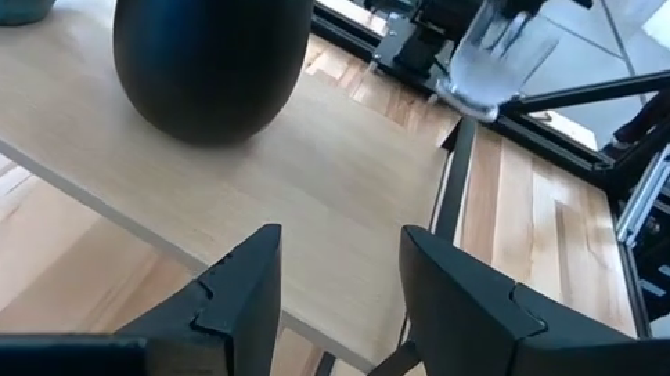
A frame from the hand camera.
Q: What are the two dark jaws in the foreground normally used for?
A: Gripping and holding objects
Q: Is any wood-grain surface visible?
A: Yes, there is.
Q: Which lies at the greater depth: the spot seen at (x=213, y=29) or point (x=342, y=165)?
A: Farther: point (x=342, y=165)
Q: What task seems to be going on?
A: A gripper with open jaws is moving over a wooden shelf or board, perhaps to handle something on it.
